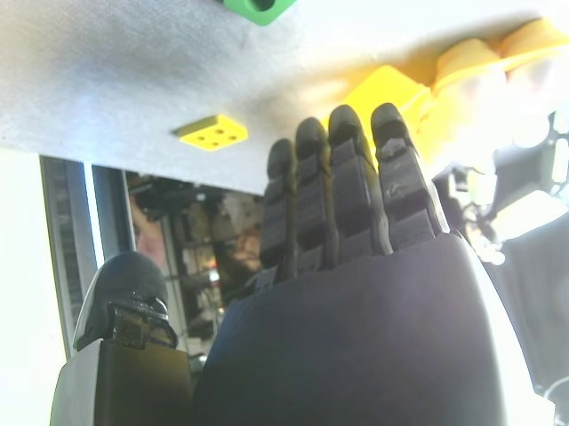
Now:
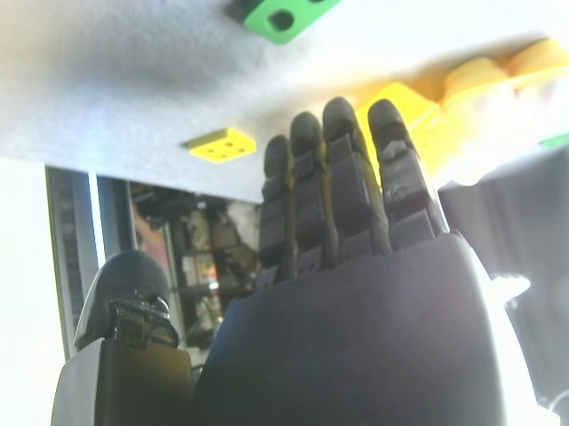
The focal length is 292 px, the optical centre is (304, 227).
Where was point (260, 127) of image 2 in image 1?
[251, 113]
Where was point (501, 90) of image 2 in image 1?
[493, 73]
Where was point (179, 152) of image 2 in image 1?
[169, 139]
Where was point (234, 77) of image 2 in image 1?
[219, 60]
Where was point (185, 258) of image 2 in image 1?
[185, 250]
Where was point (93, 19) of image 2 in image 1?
[71, 0]
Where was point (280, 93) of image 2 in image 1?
[268, 77]
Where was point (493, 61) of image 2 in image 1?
[485, 42]
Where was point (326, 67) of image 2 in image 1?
[313, 49]
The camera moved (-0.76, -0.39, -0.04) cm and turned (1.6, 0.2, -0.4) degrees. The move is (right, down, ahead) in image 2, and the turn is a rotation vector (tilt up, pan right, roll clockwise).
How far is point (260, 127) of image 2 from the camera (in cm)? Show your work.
Same point in image 1: (251, 113)
Lens distortion: small
Corrected for the turn = (251, 113) rotated by (-1.6, -0.2, 0.4) degrees = (251, 122)
Disparity in x = 251 - 260 = -9 px, too small to triangulate
Depth ~ 22.8 cm
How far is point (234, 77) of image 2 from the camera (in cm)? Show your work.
Same point in image 1: (219, 60)
Lens distortion: small
Corrected for the turn = (219, 60) rotated by (-1.6, -0.2, 0.4) degrees = (220, 70)
Disparity in x = 220 - 234 = -14 px
Pixels from centre = 220 - 304 = -84 px
Depth = (focal length * move right - pixels from centre * move ahead) / disparity = (292 * (-0.76) - (-84) * (-0.04)) / (-14) = (-221.92 - 3.36) / (-14) = -225.28 / (-14) = 16.1 cm
